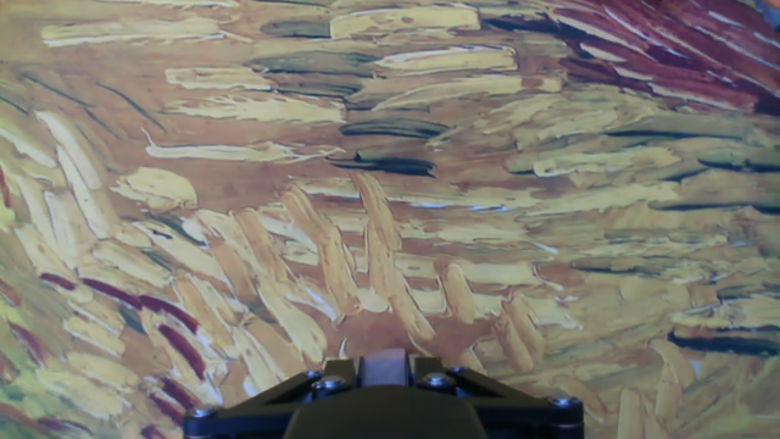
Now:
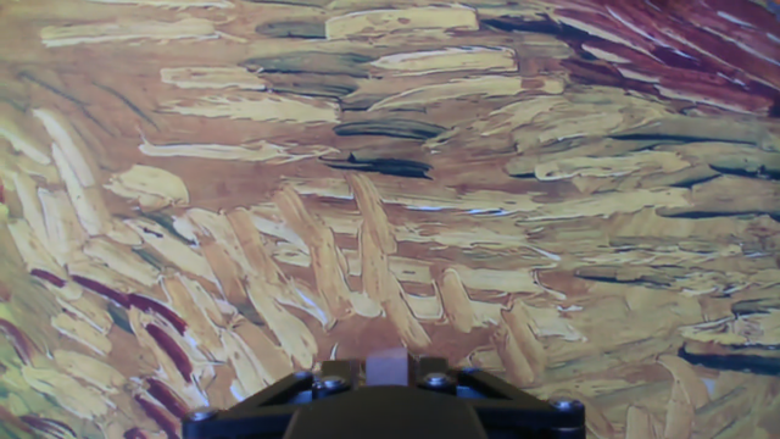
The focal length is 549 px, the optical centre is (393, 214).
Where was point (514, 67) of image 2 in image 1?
[515, 66]
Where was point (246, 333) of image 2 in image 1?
[258, 330]
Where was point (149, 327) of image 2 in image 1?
[161, 327]
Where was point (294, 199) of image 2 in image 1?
[301, 199]
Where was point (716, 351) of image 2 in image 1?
[702, 335]
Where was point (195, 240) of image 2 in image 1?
[205, 241]
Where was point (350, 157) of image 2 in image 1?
[356, 157]
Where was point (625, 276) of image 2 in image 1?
[619, 266]
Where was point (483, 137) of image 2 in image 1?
[484, 135]
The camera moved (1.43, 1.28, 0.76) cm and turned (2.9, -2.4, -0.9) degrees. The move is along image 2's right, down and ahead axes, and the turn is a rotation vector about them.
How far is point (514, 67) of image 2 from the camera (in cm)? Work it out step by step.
In image 1: (515, 66)
Lens distortion: small
Without the rotation = (515, 66) rotated by (-2.9, 2.4, 0.9) degrees = (540, 96)
Shift in y = 96 - 67 = 29 px
Pixels from centre = 96 - 214 = -118 px
Depth = (focal length * move down - pixels from centre * move ahead) / shift = (549 * 1.28 - (-118) * 0.76) / 29 = (702.72 - (-89.68)) / 29 = 792.4 / 29 = 27.3 cm
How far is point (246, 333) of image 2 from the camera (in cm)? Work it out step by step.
In image 1: (258, 330)
Lens distortion: small
Without the rotation = (258, 330) rotated by (-2.9, 2.4, 0.9) degrees = (279, 356)
Shift in x = 279 - 246 = 33 px
Pixels from centre = 279 - 393 = -114 px
Depth = (focal length * move right - pixels from centre * move ahead) / shift = (549 * 1.43 - (-114) * 0.76) / 33 = (785.07 - (-86.64)) / 33 = 871.71 / 33 = 26.4 cm
